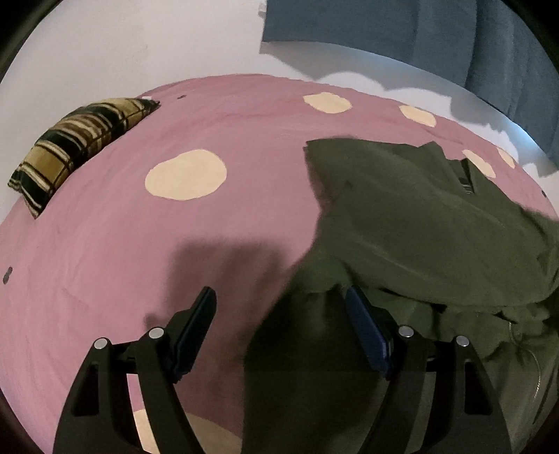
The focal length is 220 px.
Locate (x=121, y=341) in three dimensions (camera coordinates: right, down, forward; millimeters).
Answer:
(-118, 80, 112)

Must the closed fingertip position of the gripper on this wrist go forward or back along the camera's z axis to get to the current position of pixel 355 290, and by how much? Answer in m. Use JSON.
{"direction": "back", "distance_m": 0.030}

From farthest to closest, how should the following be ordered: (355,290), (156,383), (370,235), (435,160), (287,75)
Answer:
(287,75) > (435,160) > (370,235) > (355,290) > (156,383)

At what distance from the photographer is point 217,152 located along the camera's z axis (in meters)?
0.260

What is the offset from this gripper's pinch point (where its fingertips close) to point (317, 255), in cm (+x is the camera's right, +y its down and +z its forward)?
(2.8, -1.9, 2.8)

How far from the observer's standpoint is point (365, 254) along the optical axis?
0.498 feet

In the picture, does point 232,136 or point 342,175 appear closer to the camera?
point 342,175

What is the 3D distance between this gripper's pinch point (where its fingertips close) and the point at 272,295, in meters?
0.017

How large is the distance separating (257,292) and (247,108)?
35.5 centimetres

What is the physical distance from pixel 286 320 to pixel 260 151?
211 mm

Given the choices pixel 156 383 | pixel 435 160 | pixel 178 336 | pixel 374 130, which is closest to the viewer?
pixel 156 383

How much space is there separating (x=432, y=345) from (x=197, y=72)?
102.7 centimetres

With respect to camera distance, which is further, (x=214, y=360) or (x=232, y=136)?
(x=232, y=136)

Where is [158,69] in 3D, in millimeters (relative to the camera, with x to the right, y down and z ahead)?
(-567, -760, 646)

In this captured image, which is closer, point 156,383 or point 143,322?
point 156,383

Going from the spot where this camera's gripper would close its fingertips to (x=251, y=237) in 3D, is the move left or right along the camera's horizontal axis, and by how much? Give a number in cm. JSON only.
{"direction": "left", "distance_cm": 2.4}

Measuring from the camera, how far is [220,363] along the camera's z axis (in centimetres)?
11.3

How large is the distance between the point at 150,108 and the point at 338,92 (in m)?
0.474

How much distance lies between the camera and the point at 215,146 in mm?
271

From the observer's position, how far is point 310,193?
0.214m

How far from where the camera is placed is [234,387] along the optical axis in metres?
0.102

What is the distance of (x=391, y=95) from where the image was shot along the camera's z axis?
583 millimetres

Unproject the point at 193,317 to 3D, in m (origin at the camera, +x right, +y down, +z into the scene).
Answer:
(-0.038, 0.036, 0.082)

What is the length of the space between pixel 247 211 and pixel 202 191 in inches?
2.33

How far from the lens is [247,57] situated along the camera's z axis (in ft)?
1.967

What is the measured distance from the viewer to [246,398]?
0.098 m

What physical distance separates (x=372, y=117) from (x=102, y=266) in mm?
486
